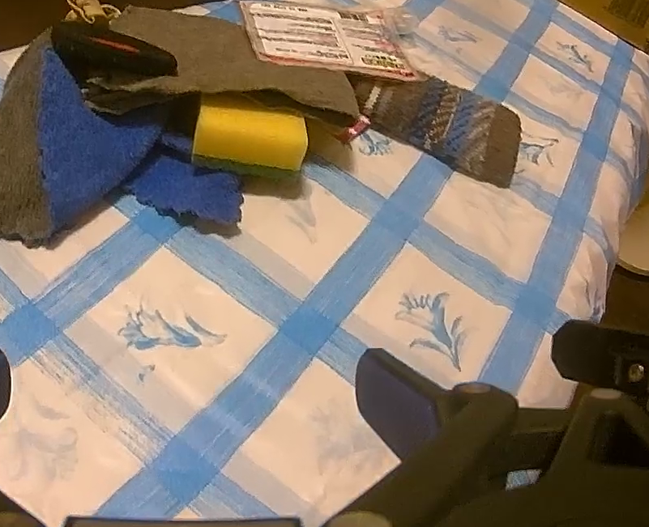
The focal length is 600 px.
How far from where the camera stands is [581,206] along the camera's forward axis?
18.61 inches

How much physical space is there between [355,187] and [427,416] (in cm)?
32.9

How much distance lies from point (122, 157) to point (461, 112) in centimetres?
26.8

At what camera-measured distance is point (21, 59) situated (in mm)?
348

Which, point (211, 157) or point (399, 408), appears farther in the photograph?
point (211, 157)

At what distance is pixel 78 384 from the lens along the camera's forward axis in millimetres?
294

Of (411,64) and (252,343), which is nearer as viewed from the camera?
(252,343)

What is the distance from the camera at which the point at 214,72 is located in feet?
1.262

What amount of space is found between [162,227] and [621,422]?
1.044ft

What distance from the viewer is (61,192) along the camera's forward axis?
1.077ft

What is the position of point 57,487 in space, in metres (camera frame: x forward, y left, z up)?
(0.262, 0.125, -0.114)

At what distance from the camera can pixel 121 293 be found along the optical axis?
33.2 centimetres

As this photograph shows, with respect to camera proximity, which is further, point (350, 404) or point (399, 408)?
point (350, 404)

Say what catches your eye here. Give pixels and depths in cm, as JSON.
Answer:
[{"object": "blue-checked bed", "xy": [202, 261], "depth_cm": 36.0}, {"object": "yellow rectangular sponge", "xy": [249, 138], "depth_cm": 36.9}]

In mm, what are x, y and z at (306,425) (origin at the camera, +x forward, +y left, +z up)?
(318, 7, -87)

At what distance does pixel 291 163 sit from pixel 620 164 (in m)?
0.339

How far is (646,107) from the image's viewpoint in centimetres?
62.2

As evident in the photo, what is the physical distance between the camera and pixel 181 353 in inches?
12.67
